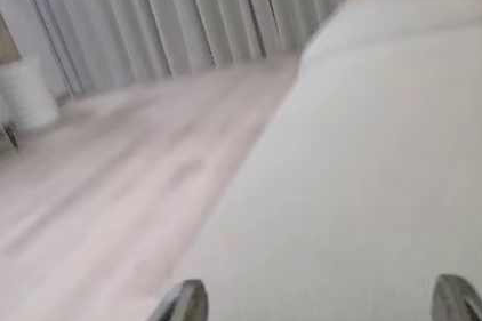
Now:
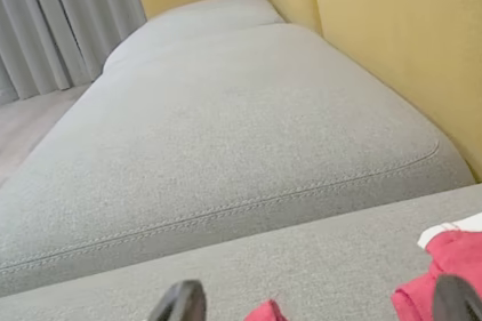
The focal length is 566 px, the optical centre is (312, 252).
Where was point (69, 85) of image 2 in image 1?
[261, 55]
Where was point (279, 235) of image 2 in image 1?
out of view
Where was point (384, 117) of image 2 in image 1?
out of view
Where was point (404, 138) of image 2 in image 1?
out of view
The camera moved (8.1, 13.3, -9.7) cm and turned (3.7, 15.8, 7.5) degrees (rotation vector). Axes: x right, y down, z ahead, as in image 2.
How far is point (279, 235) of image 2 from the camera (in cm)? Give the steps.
Match in image 1: out of view, so can't triangulate
Estimated depth ~ 38.5 cm
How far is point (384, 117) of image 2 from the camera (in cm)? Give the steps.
Match in image 1: out of view, so can't triangulate
Estimated depth ~ 62.4 cm
